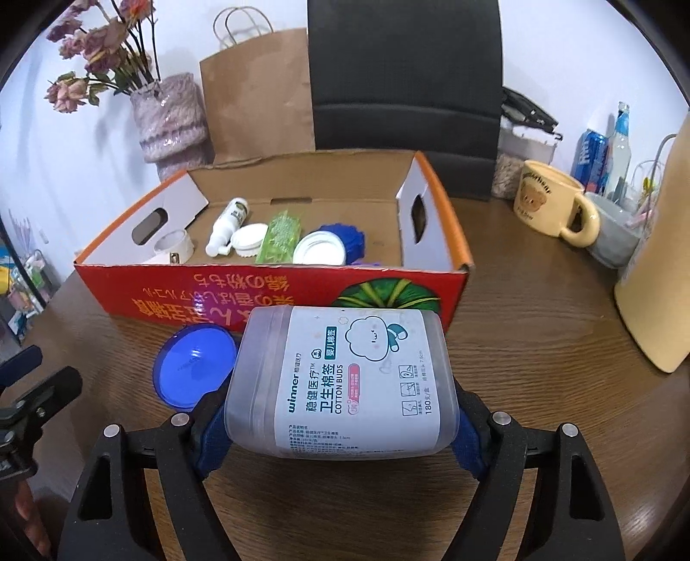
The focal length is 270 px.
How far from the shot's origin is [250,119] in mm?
335

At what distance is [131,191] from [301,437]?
30.49 inches

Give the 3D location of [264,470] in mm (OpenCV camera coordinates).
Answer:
(-41, 94, 114)

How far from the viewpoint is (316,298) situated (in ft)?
0.441

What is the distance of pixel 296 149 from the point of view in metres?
0.358

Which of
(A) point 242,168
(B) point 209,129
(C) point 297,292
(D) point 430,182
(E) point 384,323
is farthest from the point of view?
(B) point 209,129

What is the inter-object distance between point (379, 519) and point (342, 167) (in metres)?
0.332

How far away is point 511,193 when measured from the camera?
323mm

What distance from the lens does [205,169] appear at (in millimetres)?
311

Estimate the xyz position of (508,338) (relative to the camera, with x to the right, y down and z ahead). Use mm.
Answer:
(122, 34, 164)

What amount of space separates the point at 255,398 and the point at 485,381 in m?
0.137

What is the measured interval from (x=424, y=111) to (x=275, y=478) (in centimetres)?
38.9

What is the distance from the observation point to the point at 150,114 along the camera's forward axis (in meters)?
0.269

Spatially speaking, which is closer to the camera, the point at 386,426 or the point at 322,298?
the point at 386,426

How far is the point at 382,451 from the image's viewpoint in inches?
2.98

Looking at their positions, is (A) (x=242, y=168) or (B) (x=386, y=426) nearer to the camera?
(B) (x=386, y=426)

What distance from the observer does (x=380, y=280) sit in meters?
0.121

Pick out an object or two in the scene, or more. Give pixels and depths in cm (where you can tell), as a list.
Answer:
- yellow mug [548, 203]: 23.9 cm
- blue lid [194, 367]: 14.5 cm
- tall beige container [660, 276]
- box [268, 298]: 14.0 cm
